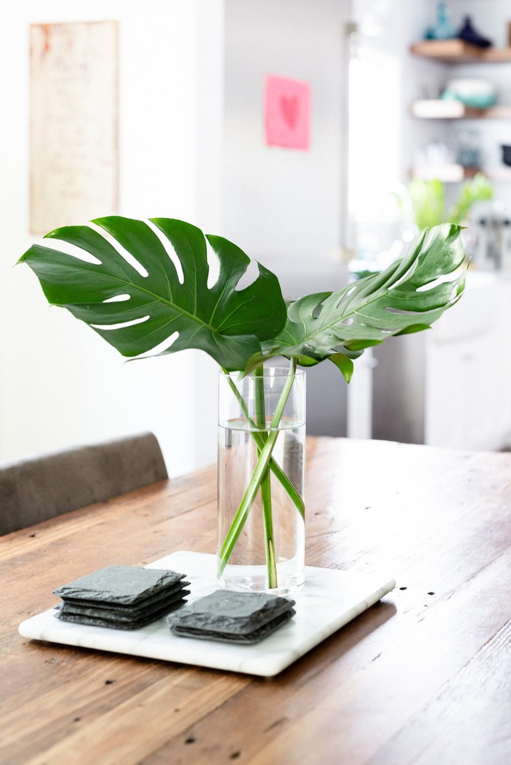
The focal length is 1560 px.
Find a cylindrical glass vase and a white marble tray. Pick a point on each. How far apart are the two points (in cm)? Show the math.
Cylindrical glass vase: pixel (261, 480), depth ≈ 159.5 cm
White marble tray: pixel (257, 659), depth ≈ 145.9 cm
Gap across the image ≈ 15.9 cm
Depth gap = 159.5 − 145.9 = 13.6 cm
Straight-line distance = √(gap across the image² + depth gap²) = √(15.9² + 13.6²) = 20.9 cm
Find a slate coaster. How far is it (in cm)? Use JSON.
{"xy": [130, 608], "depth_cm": 154.4}
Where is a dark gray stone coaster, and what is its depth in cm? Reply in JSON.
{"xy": [122, 612], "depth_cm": 154.6}
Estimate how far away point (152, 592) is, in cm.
156.8
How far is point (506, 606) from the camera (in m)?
1.654
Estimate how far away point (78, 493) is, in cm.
221.3
